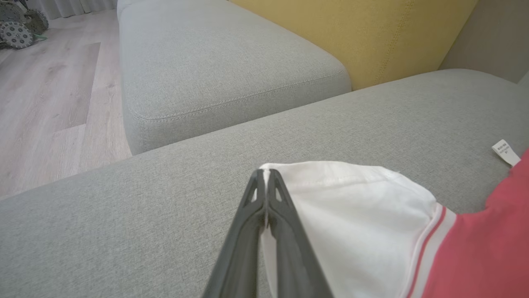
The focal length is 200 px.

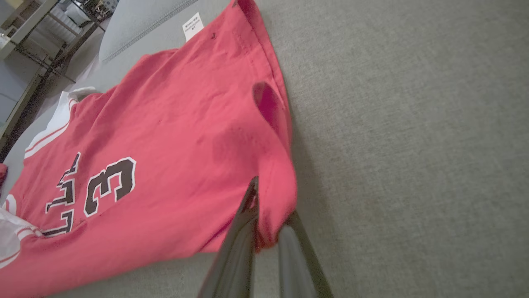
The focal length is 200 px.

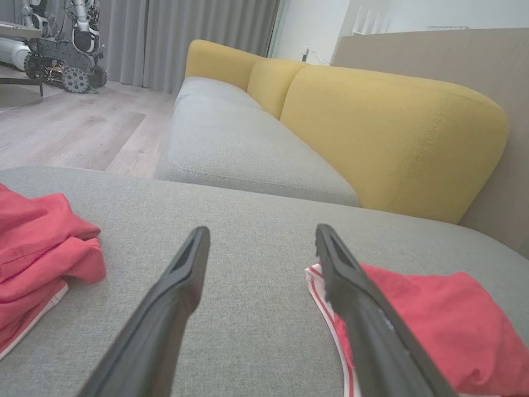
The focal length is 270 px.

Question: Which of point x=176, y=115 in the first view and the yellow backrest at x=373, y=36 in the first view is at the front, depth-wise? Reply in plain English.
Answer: It looks like point x=176, y=115 in the first view is nearer.

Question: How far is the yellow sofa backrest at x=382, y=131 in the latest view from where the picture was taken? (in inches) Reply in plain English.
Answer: Estimated at 32.0 in.

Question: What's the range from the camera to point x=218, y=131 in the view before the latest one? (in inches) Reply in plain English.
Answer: Looks like 5.7 in.

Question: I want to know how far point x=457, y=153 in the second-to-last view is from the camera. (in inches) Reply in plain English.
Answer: Roughly 4.2 in from the viewpoint.

